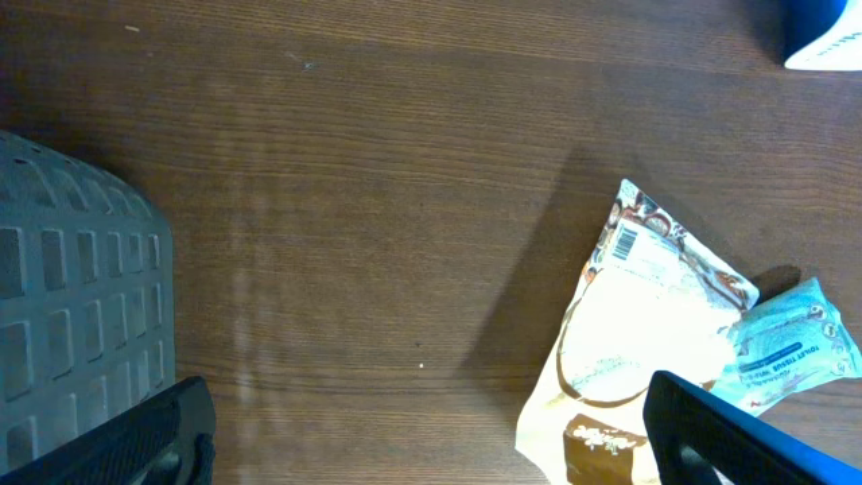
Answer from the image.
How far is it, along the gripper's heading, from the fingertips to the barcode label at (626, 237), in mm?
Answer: Around 222 millimeters to go.
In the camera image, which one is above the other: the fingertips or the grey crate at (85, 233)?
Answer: In the camera image, the grey crate at (85, 233) is above the fingertips.
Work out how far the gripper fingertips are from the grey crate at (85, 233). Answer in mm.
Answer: About 211 millimeters straight-line.
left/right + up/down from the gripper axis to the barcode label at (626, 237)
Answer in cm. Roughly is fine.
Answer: The gripper should go 14 centimeters right and 7 centimeters down.
